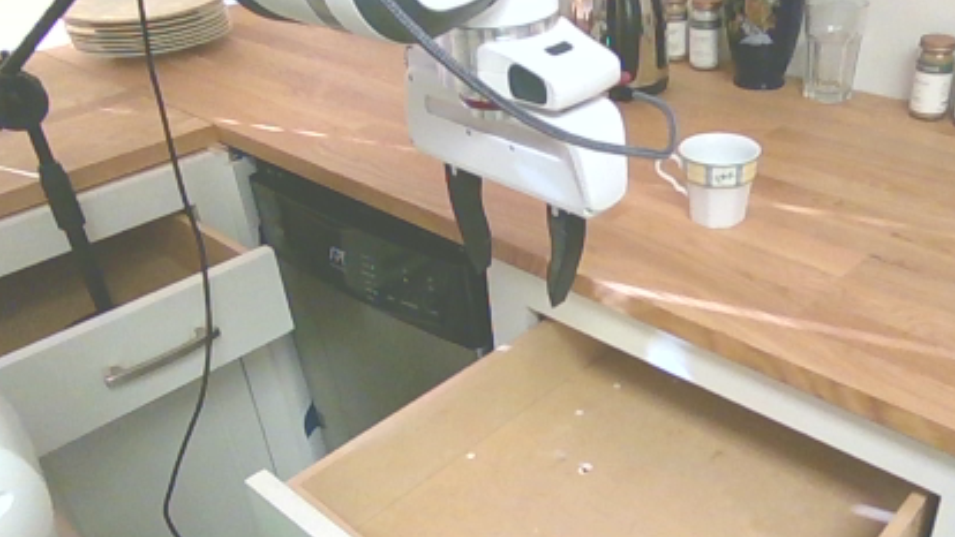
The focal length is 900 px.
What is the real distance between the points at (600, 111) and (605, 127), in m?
0.011
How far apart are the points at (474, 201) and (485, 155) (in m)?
0.062
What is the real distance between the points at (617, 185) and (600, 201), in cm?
1.8
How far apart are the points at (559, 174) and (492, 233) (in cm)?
14.3
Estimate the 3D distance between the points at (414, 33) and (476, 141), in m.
0.158
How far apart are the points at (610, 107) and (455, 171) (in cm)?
16.4
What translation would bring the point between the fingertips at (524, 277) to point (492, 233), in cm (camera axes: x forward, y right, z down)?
1.2, -2.8, -3.7
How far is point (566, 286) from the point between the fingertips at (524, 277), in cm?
5.0
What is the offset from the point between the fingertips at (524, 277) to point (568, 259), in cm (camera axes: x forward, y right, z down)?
-5.2, 3.8, -1.3
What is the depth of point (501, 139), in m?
0.646
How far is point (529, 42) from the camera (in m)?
0.590
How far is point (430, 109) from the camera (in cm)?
68.8
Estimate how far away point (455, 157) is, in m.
0.690
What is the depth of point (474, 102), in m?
0.626
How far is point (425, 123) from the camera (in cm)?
69.6
